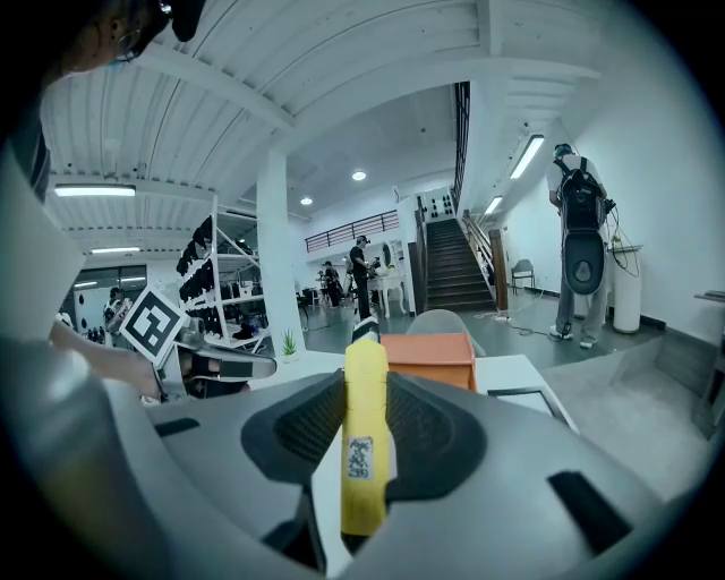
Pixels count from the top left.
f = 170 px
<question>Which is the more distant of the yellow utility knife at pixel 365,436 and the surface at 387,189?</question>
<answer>The surface at 387,189</answer>
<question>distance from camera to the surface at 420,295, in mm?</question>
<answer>2855 mm</answer>
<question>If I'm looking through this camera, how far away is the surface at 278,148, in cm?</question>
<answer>151.3 cm</answer>
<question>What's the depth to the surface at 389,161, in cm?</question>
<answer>547.1 cm</answer>
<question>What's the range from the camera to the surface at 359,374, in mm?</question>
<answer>103 mm</answer>
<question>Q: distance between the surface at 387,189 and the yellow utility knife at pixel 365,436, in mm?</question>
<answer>7802 mm</answer>
